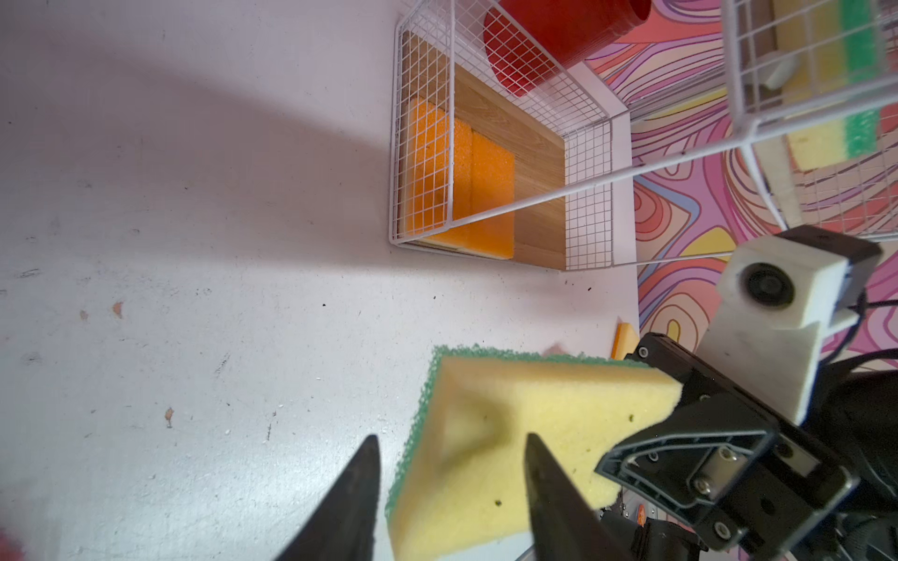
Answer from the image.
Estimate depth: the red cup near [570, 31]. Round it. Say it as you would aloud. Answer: Thirteen inches
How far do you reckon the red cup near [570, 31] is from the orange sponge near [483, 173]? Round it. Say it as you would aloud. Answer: Seven inches
